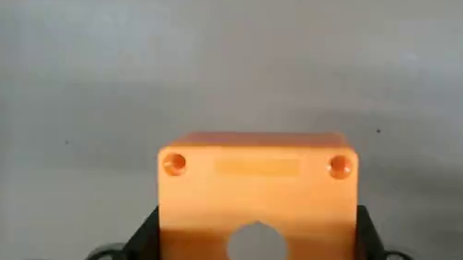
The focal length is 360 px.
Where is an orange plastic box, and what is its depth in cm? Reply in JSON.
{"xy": [223, 181], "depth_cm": 12.4}
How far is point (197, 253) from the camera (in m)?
0.126
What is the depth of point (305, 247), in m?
0.125
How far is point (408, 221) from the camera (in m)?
0.370
